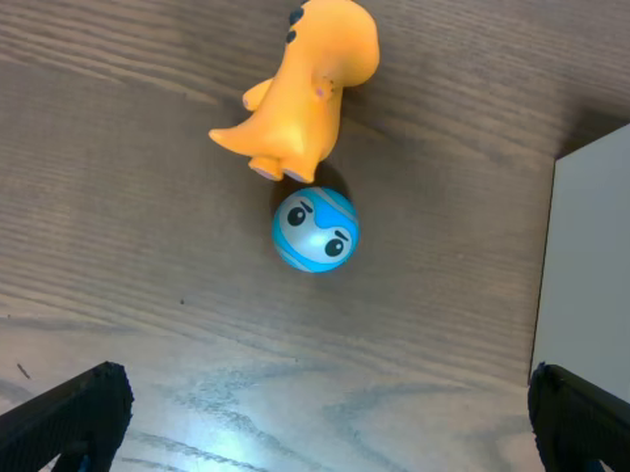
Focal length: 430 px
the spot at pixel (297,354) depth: 31.4 centimeters
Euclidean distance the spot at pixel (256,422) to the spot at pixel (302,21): 28.3 centimeters
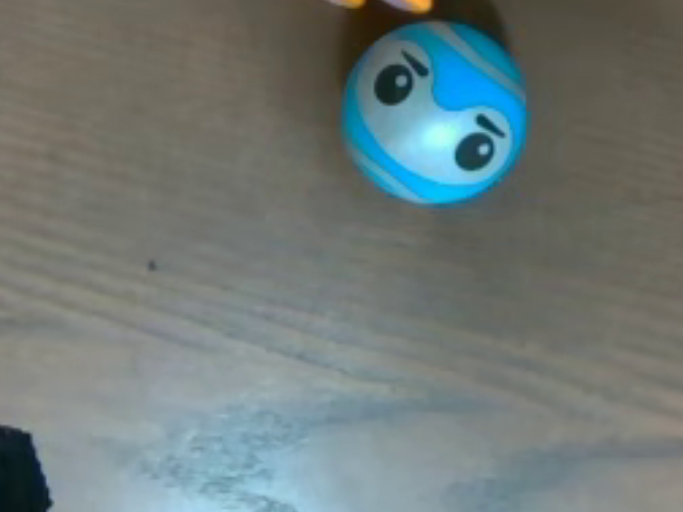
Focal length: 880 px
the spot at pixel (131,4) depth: 31.5 centimeters
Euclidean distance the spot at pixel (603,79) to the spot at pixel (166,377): 18.7 centimeters
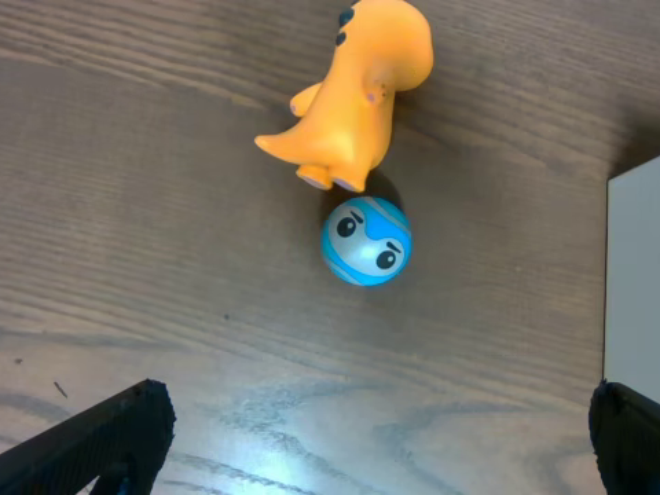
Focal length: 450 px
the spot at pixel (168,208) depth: 33.2 centimeters
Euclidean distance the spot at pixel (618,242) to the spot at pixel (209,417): 31.9 centimeters
